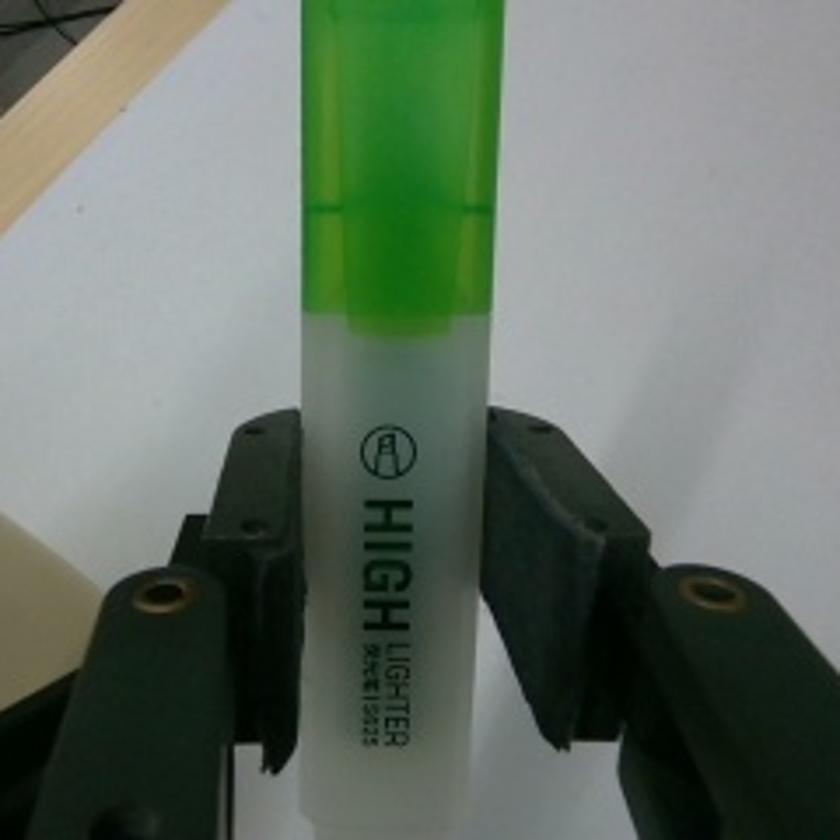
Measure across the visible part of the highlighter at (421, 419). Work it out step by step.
Actual span ≈ 2.1 cm
Endpoints: (306, 419), (484, 419)
Apparent span = 484 - 306 = 178 px
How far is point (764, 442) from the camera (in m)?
0.198
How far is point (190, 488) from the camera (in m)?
0.227
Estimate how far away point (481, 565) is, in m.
0.098
